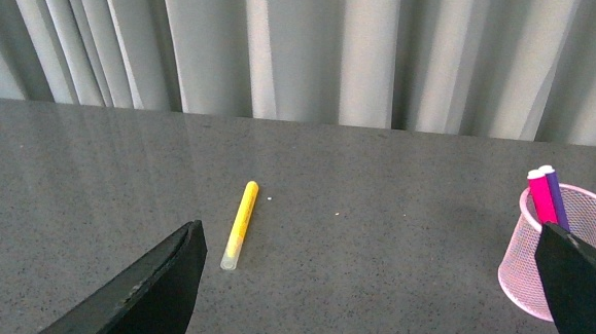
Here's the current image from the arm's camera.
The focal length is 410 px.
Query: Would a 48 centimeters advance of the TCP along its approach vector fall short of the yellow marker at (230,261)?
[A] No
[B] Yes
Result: [A]
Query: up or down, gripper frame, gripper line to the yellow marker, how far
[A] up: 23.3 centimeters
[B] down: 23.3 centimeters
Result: [B]
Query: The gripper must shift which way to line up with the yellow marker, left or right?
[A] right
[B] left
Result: [B]
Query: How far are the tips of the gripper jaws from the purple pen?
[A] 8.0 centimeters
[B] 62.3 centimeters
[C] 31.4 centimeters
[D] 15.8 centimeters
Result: [C]
